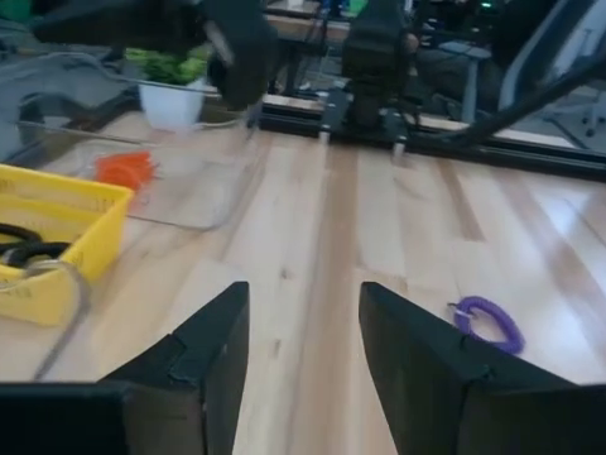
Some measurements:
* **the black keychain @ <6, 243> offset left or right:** 23 cm left
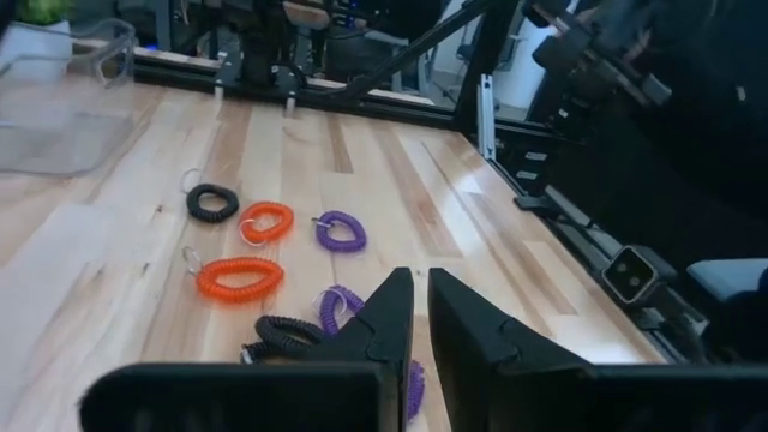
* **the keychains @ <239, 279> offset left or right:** 12 cm left
